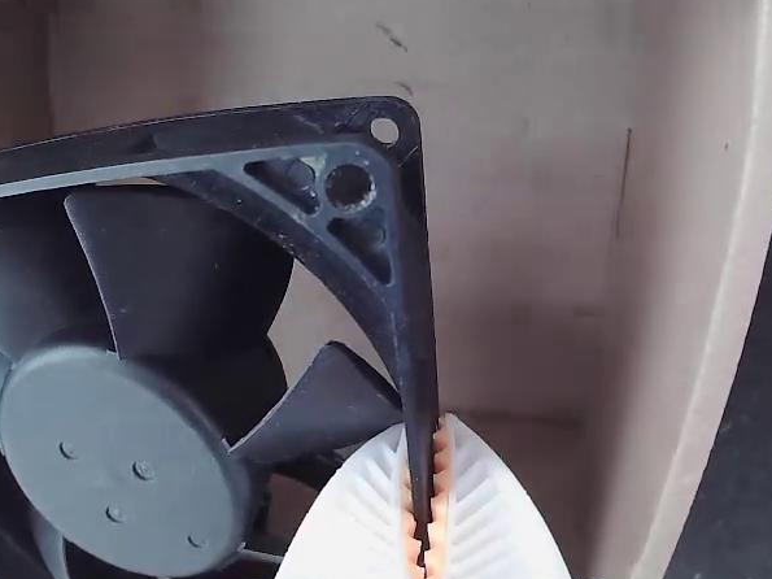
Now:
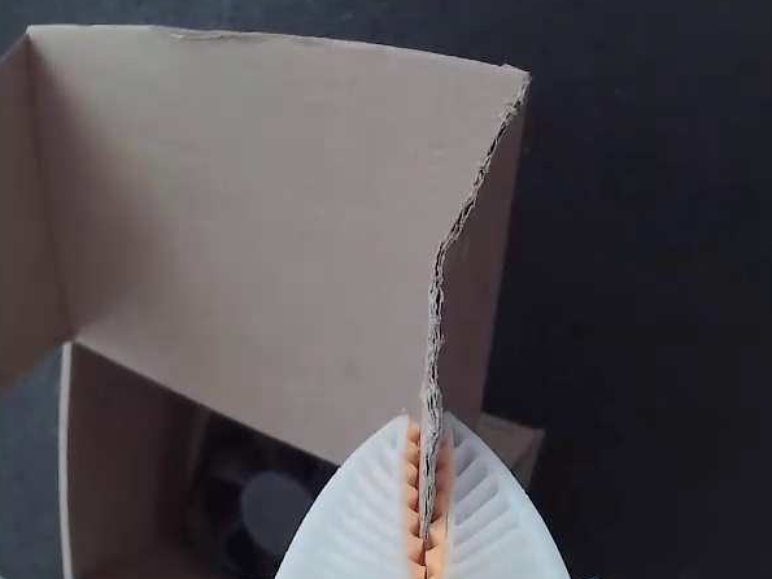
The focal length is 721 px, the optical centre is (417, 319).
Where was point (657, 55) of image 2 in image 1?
out of view
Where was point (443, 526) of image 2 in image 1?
moved
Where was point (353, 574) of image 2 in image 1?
moved
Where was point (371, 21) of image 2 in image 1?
out of view
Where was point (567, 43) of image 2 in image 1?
out of view
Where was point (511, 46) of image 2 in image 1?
out of view
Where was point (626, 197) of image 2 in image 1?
out of view
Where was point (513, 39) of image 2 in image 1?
out of view
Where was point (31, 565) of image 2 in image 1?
out of view
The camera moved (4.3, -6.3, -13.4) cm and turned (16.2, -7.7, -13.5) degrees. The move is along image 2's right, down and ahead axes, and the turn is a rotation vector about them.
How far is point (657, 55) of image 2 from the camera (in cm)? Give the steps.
Match in image 1: out of view, so can't triangulate
Depth: about 24.9 cm
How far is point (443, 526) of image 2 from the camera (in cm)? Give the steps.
Match in image 1: it moved, so can't triangulate
Depth: about 11.6 cm
